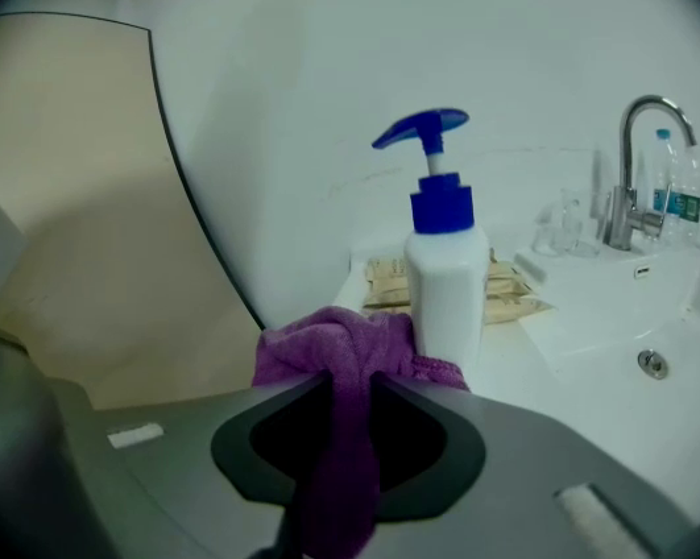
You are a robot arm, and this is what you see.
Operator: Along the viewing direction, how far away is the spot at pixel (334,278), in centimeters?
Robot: 41.2 cm
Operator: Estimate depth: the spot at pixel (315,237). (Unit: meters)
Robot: 0.384 m
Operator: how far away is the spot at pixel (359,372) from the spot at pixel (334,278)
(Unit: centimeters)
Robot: 31.7 cm
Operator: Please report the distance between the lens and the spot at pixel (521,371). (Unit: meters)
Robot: 0.120 m
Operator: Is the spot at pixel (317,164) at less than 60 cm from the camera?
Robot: yes
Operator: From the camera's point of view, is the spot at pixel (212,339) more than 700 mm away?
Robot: no
